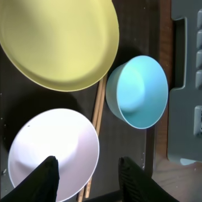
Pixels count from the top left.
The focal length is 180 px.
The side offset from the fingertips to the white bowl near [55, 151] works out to 4.7 centimetres to the left.
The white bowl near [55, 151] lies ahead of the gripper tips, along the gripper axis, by 14.1 centimetres.
